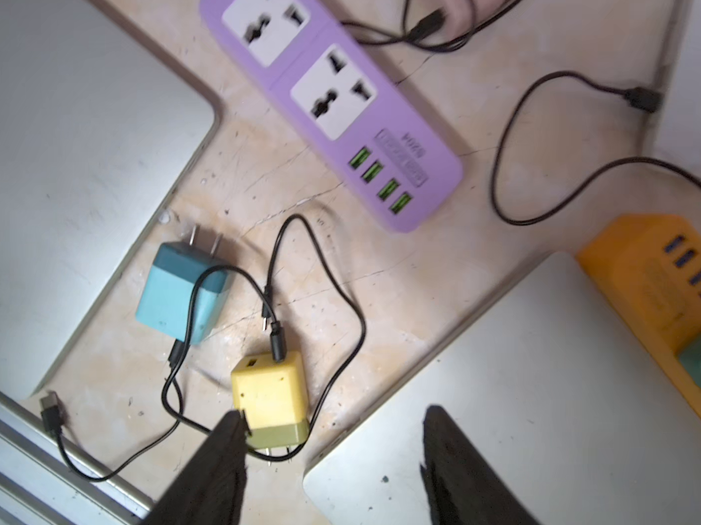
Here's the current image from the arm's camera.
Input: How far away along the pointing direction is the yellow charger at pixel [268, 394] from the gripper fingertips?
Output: Around 0.073 meters to go.
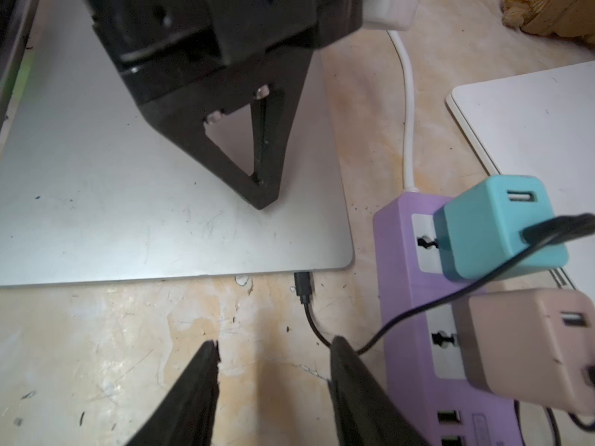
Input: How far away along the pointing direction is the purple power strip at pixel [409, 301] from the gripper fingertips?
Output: Around 0.045 meters to go.
